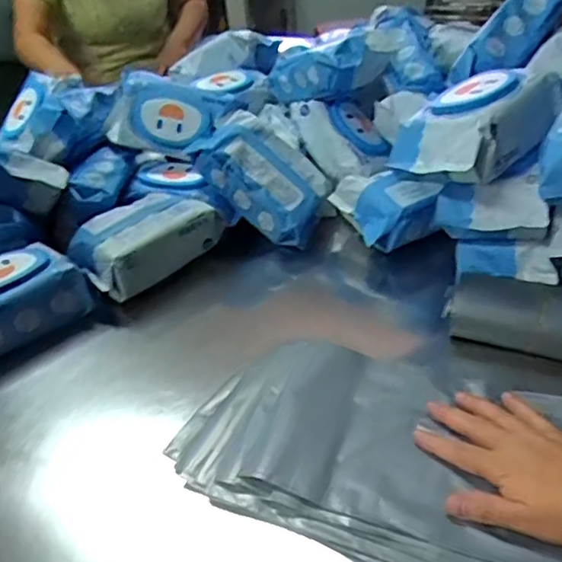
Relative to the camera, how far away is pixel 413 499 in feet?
1.548

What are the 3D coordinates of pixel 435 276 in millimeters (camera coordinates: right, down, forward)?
(195, -6, 754)

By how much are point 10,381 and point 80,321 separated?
0.324ft

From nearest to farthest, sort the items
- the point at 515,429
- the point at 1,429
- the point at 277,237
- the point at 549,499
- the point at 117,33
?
the point at 549,499 → the point at 515,429 → the point at 1,429 → the point at 277,237 → the point at 117,33

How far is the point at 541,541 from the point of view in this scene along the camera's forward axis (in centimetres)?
43.2

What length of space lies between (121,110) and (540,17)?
1.909ft

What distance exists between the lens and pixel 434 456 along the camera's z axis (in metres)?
0.503

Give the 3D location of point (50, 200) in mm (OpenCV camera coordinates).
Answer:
(-286, -100, 742)

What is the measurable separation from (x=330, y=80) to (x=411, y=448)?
510 millimetres

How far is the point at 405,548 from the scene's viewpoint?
441 mm

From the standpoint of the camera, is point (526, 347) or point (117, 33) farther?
point (117, 33)

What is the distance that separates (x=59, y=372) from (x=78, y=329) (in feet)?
0.172

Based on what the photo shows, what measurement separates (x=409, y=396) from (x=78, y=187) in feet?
1.582

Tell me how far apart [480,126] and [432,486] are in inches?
12.78

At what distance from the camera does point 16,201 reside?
0.739 meters

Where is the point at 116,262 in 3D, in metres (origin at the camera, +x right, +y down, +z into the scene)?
(-0.189, -0.021, 0.687)

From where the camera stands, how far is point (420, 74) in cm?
82.7

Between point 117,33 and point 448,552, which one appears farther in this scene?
point 117,33

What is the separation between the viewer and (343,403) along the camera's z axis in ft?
1.849

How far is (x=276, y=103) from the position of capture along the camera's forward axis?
0.927 m

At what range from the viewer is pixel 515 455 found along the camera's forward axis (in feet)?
1.512

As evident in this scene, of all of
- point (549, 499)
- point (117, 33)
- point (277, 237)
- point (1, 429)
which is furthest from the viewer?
point (117, 33)

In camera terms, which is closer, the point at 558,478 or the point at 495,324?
the point at 558,478
